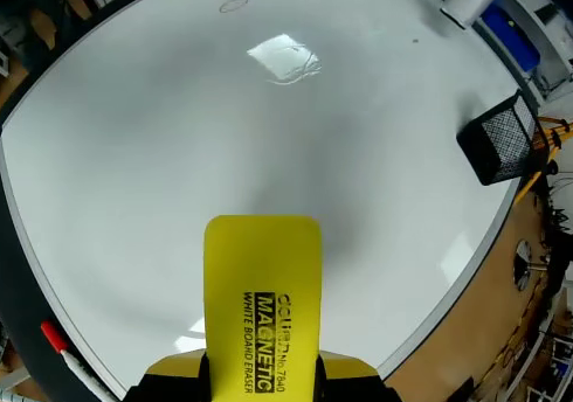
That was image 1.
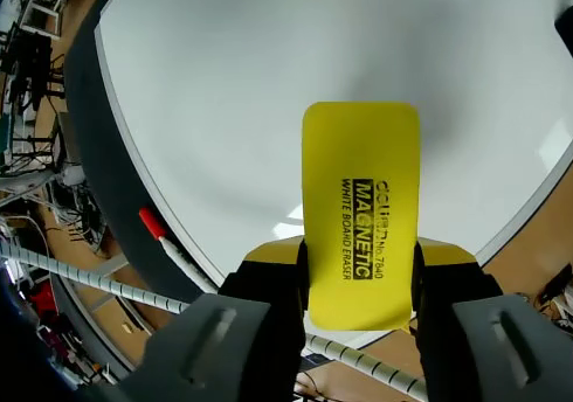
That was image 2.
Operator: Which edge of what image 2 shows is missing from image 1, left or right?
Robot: left
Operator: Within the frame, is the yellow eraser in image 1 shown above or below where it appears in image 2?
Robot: below
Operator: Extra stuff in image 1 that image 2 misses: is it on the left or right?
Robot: right
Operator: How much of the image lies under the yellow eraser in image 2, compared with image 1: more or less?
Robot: more
